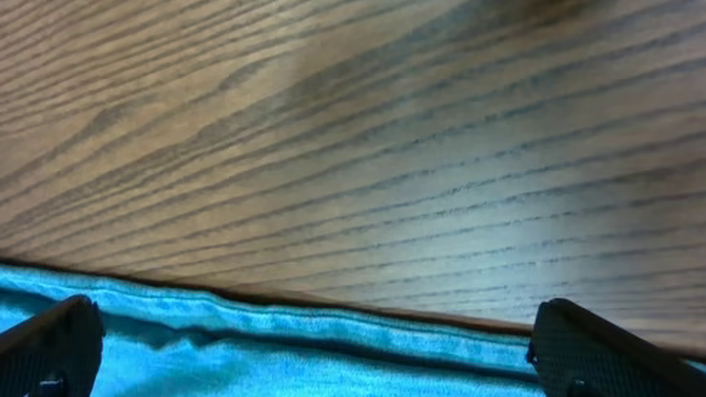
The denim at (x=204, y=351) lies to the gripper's left.
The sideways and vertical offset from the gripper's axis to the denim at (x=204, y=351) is 5.5 cm left and 10.9 cm down.
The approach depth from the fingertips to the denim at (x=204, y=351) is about 9.1 cm.
